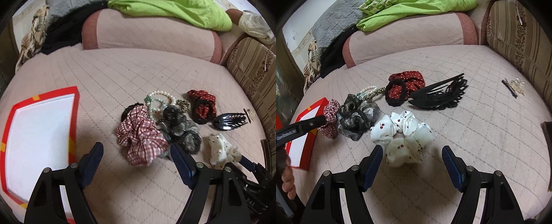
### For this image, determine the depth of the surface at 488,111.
6.1 inches

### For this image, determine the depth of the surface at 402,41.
16.5 inches

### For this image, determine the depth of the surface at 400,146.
4.6 inches

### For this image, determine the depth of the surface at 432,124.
6.7 inches

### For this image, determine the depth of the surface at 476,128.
5.7 inches

